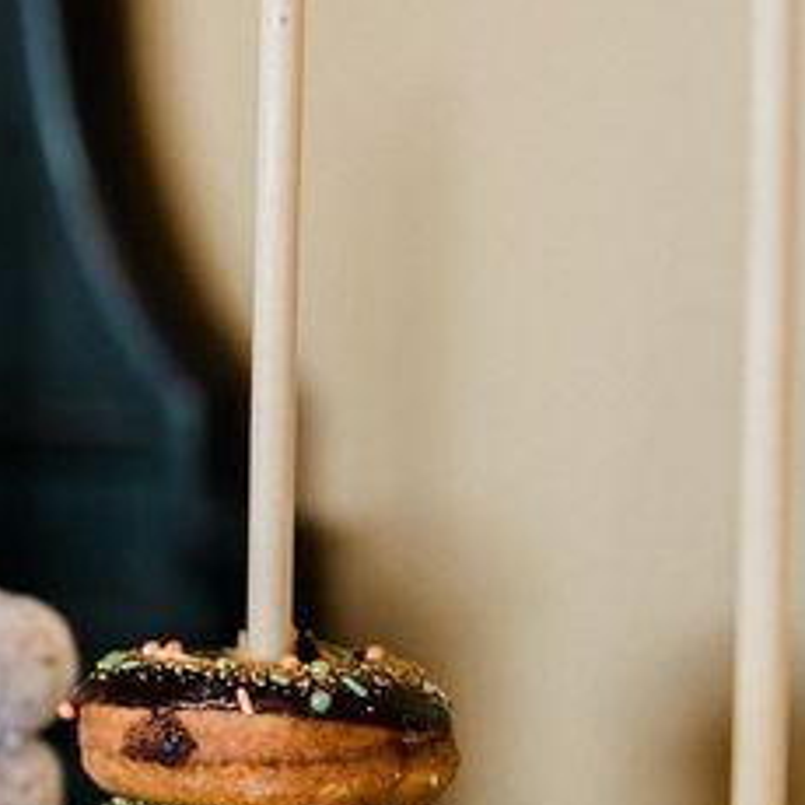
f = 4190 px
**Question:** Which sits closer to the camera, the wooden dowel stick @ <771, 393> or point <96, 474>, in this frame?
**Answer:** Of the wooden dowel stick @ <771, 393> and point <96, 474>, the one in front from the camera's view is the wooden dowel stick @ <771, 393>.

**Question:** How long would a straight line from the chocolate glazed donut @ <267, 733> to point <722, 113> be?
**Answer:** As the crow flies, the chocolate glazed donut @ <267, 733> to point <722, 113> is 25.6 centimetres.

**Question:** Can you tell how far the chocolate glazed donut @ <267, 733> is from the camera?
**Answer:** The depth at the chocolate glazed donut @ <267, 733> is 95.3 centimetres.

**Question:** what depth is point <484, 362> at
**Answer:** Seen from the camera, point <484, 362> lies at a depth of 116.8 centimetres.

**Question:** What distance separates point <96, 474> from the wooden dowel stick @ <771, 393>?
**Answer:** Taking depth into account, point <96, 474> and the wooden dowel stick @ <771, 393> are 36.5 centimetres apart.

**Question:** Work out how far point <722, 113> is from the camera's viewpoint.
**Answer:** Point <722, 113> is at a depth of 110.2 centimetres.

**Question:** Estimate how far from the lens point <656, 502> is.
**Answer:** The camera sees point <656, 502> at a depth of 113.8 centimetres.

